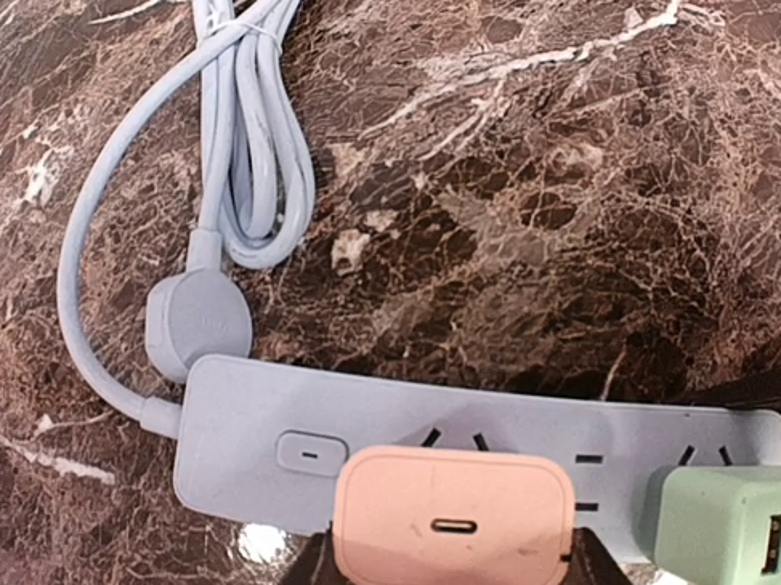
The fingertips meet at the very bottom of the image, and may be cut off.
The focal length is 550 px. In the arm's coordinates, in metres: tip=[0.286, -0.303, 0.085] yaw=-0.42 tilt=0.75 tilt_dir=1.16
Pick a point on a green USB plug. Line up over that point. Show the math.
Green USB plug: pixel (759, 534)
Where the gripper would land: (458, 559)
Gap right in the image ≈ 0.058 m
Gap up in the image ≈ 0.000 m
Image right, in the arm's axes = (cos(yaw), sin(yaw)) = (cos(-0.42), sin(-0.42)) = (0.913, -0.408)
Image up, in the arm's axes = (-sin(yaw), cos(yaw)) = (0.408, 0.913)
Move = gap right × image right + gap up × image up = 0.058 × (0.913, -0.408) + 0.000 × (0.408, 0.913) = (0.053, -0.024) m
New position = tip + move = (0.286, -0.303) + (0.053, -0.024) = (0.339, -0.327) m
Distance to move = √(0.053² + (-0.024)²) = 0.058 m
Lined up before moving (within 0.02 m)? 0.058 ≥ 0.02, so no
